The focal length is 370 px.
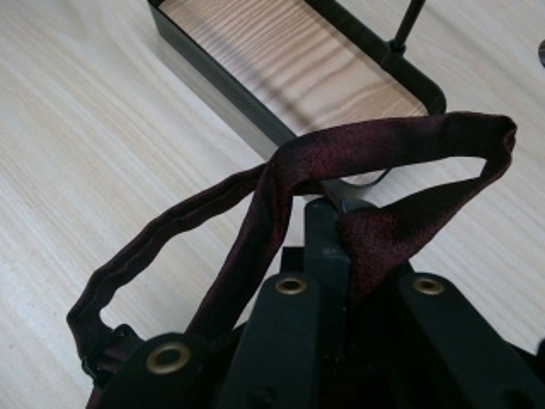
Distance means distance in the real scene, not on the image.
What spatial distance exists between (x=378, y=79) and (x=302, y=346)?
24.4cm

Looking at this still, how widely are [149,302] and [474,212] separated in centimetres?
21.2

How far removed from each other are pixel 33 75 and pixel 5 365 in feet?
0.580

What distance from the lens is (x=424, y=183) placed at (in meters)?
0.244

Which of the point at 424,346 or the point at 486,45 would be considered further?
the point at 486,45

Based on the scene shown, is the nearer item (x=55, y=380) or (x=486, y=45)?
(x=55, y=380)

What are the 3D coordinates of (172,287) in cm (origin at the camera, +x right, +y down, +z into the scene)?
(-5.6, 4.7, 21.7)

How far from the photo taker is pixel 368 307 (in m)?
0.080

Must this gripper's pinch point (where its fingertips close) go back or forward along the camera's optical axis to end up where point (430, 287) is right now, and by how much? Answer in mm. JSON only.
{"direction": "back", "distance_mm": 39}

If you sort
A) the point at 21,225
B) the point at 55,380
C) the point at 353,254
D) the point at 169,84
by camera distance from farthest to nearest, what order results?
the point at 169,84
the point at 21,225
the point at 55,380
the point at 353,254

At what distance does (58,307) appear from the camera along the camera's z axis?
21.1cm

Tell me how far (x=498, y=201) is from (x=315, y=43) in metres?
0.172

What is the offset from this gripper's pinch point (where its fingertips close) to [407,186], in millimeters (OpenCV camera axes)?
(72, -18, 131)

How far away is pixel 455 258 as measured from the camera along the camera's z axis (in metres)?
0.228

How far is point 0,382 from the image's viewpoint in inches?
7.83

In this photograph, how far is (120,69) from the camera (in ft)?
0.859

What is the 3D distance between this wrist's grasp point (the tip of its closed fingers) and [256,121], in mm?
153

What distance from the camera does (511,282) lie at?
224 mm

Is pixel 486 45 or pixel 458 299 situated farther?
pixel 486 45

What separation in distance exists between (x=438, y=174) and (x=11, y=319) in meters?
0.269

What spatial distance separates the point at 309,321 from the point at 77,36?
0.284 meters

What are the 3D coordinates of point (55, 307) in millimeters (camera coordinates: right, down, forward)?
(-117, 56, 211)

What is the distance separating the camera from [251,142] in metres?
0.248

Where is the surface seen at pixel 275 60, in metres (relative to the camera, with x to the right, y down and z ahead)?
(0.002, -0.102, 0.262)

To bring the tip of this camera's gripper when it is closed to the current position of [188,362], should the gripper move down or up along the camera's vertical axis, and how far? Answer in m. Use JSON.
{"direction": "down", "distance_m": 0.018}

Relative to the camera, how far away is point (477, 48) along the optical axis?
0.284m

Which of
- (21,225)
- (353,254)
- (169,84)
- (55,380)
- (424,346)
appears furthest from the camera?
(169,84)
